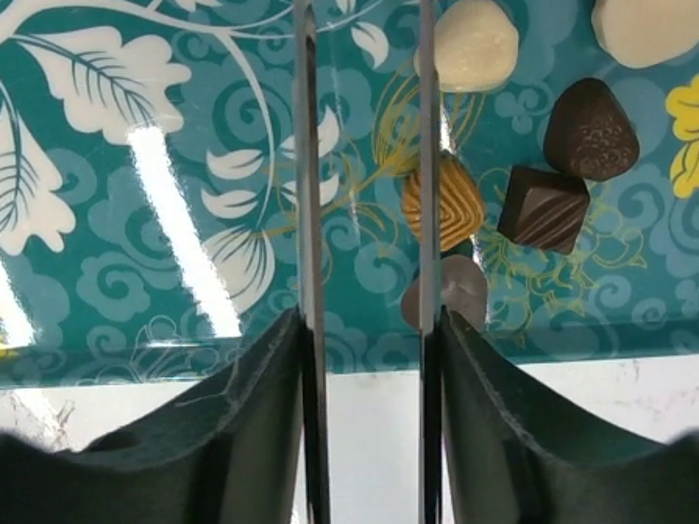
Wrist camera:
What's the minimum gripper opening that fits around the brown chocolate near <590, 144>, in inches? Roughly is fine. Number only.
1
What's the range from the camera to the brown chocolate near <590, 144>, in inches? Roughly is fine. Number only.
8
